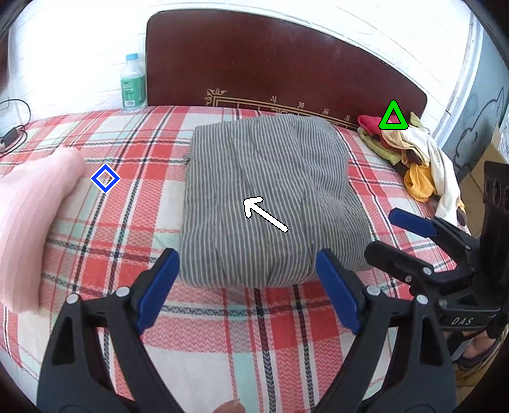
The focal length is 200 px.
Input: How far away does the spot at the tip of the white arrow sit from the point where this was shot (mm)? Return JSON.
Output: {"answer_mm": 174}
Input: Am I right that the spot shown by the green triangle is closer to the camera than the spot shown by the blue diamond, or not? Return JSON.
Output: {"answer": false}
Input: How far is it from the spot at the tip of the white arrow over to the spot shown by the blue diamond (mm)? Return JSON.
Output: {"answer_mm": 205}
